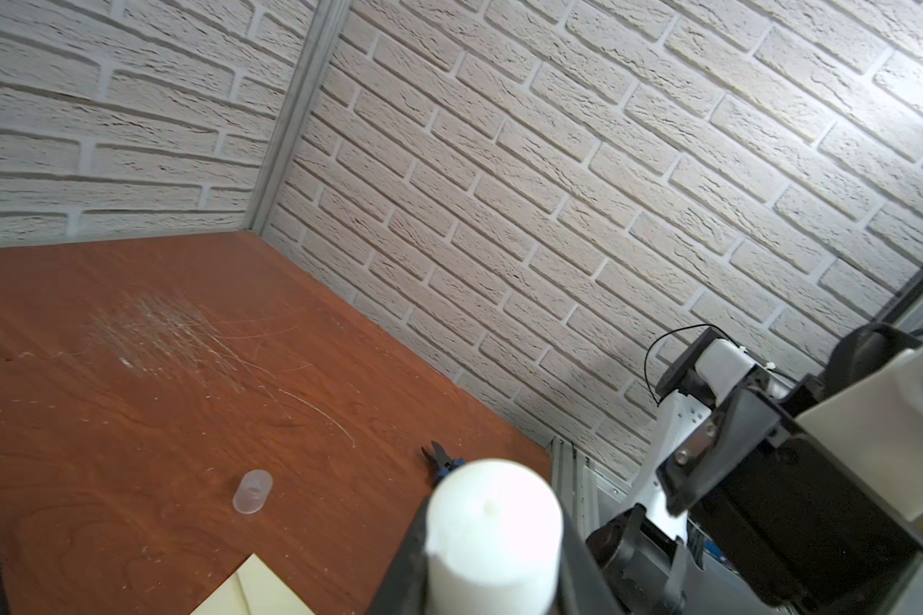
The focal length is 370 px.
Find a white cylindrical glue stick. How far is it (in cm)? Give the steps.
Pixel: (496, 519)
Edge pixels: (426, 537), (561, 537)
Size in the image = 561 - 426 = 135 px
True size ≈ 2.3 cm
Distance from the camera = focal length * true size / size in the image = 370 * 2.3 / 135 = 6.3 cm
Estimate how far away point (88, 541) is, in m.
0.270
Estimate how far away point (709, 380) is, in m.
0.410
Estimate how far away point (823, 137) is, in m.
0.540
